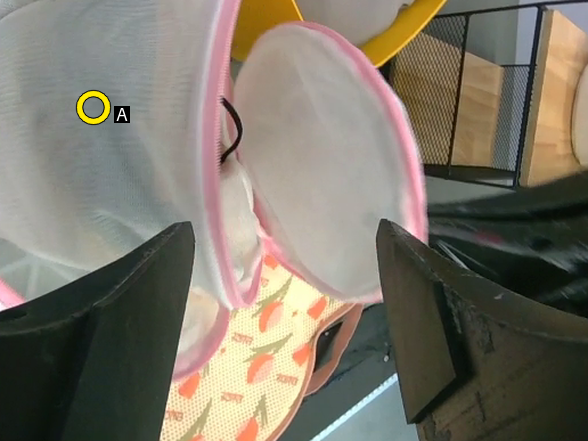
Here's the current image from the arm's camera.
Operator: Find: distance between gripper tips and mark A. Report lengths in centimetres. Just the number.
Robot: 9.5
